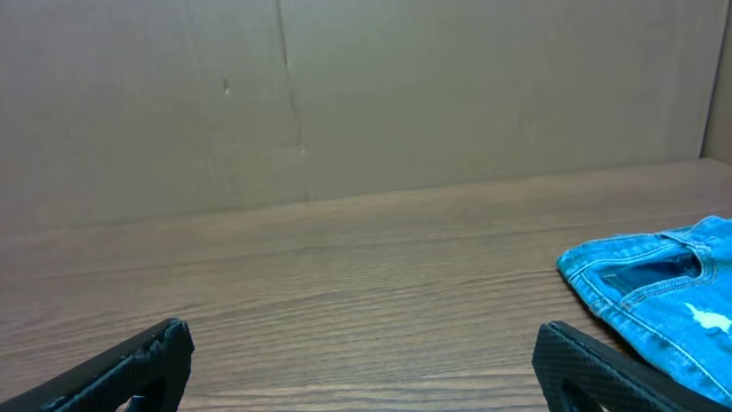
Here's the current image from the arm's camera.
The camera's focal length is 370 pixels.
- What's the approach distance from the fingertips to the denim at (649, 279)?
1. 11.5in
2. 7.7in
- 2. 7.7in
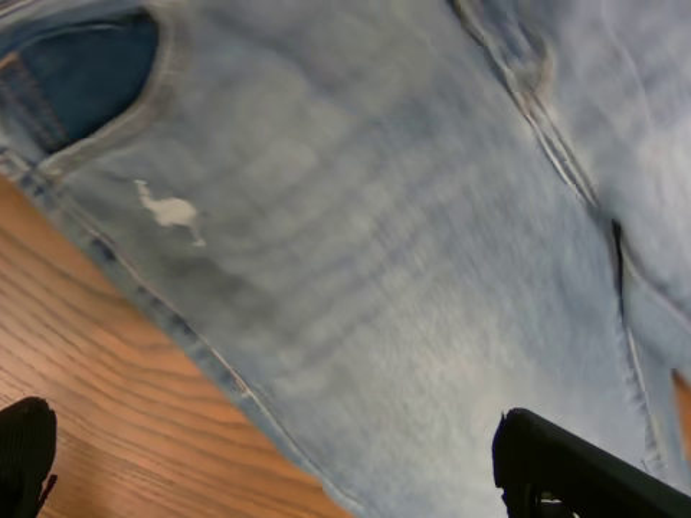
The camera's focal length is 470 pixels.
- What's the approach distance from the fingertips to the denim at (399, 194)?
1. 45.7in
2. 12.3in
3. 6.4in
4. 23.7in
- 3. 6.4in
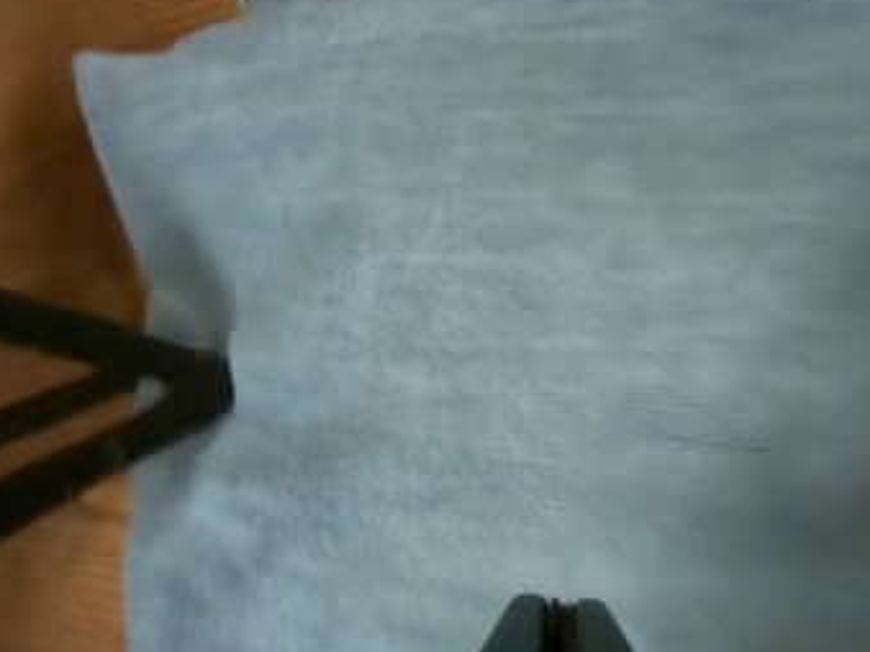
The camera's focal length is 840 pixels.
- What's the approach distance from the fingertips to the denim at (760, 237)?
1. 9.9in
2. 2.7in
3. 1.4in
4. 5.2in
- 2. 2.7in
